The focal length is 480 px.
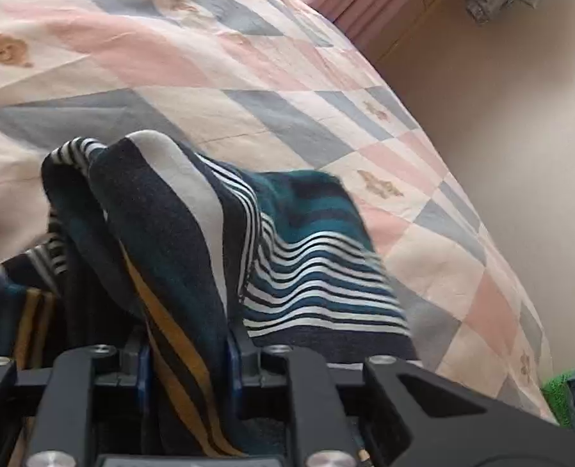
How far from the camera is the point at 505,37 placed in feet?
6.07

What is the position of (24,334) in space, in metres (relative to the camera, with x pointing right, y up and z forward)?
(-0.103, -0.042, 0.167)

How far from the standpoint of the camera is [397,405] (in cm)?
8.1

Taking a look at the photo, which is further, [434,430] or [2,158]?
[2,158]

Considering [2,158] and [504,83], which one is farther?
[504,83]

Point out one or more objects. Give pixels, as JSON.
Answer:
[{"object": "striped garment", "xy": [175, 239]}]

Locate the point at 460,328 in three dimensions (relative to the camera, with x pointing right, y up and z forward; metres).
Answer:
(0.194, -0.104, 0.499)

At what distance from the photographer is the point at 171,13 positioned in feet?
1.81

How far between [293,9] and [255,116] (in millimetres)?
640

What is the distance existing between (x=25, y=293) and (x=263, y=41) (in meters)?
0.65

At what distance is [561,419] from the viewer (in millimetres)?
686

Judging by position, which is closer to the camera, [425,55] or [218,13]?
[218,13]

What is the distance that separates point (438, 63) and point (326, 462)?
228.2 centimetres

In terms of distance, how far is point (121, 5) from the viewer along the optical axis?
46.2 cm

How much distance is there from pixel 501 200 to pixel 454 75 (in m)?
0.61

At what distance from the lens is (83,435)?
2.57 inches

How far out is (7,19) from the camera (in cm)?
29.7

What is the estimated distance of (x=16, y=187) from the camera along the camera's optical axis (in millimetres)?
226
